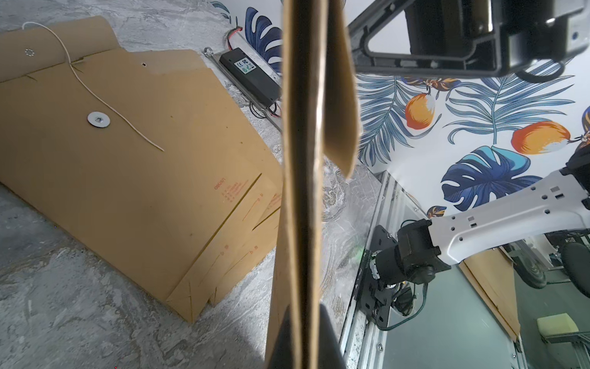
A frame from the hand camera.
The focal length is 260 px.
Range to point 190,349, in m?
0.311 meters
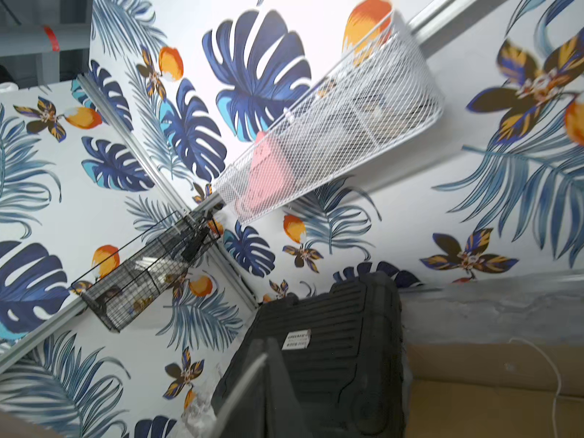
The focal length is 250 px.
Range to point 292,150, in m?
0.432 meters
